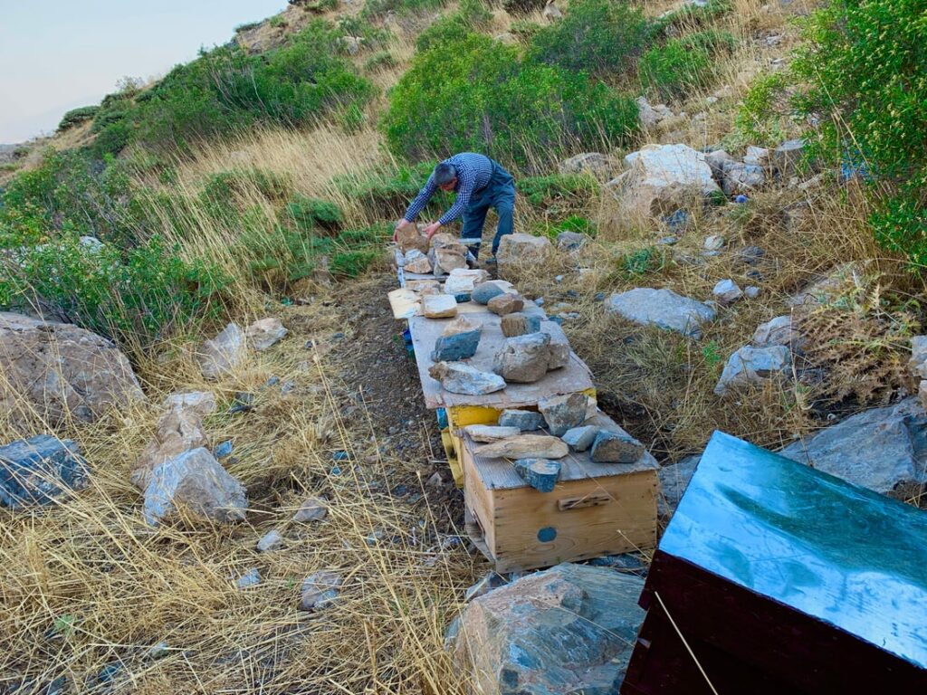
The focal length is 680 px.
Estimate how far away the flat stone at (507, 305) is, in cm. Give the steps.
Opposite edges: (487, 309), (523, 299)
Physical size ≈ 23.5 cm
Apparent size = √((523 - 487)² + (309 - 299)²) = 37 px
Depth = focal length × physical size / apparent size = 680 × 23.5 / 37 = 431.9 cm
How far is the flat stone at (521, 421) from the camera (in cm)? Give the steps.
Opposite edges: (499, 418), (544, 422)
Physical size ≈ 19.8 cm
Apparent size = √((544 - 499)² + (422 - 418)²) = 45 px
Depth = focal length × physical size / apparent size = 680 × 19.8 / 45 = 299.2 cm
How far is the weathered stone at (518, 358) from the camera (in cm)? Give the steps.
Opposite edges: (494, 358), (549, 358)
Physical size ≈ 27.0 cm
Apparent size = 549 - 494 = 55 px
Depth = focal length × physical size / apparent size = 680 × 27.0 / 55 = 333.8 cm
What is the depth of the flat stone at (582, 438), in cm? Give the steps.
Opposite edges: (560, 437), (595, 437)
Physical size ≈ 14.0 cm
Apparent size = 595 - 560 = 35 px
Depth = focal length × physical size / apparent size = 680 × 14.0 / 35 = 272.0 cm
